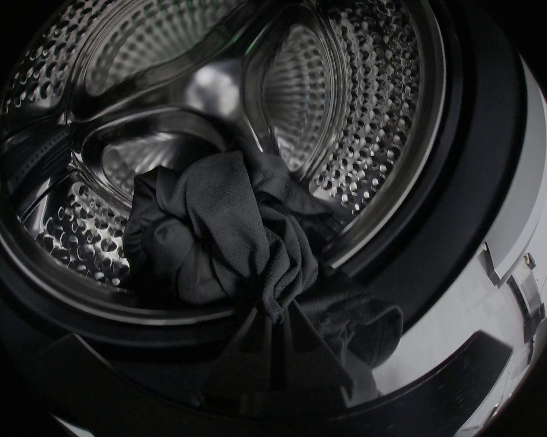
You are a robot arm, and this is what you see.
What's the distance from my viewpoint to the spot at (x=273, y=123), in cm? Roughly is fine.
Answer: Approximately 22 centimeters.
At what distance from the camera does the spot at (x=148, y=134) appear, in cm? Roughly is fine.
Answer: Approximately 15 centimeters.
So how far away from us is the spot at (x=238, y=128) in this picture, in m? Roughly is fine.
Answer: Approximately 0.19 meters.
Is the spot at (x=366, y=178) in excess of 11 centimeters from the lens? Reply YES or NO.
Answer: YES.
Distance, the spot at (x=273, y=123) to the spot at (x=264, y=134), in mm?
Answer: Approximately 33 millimeters.
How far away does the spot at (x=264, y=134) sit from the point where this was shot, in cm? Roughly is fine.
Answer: Approximately 21 centimeters.
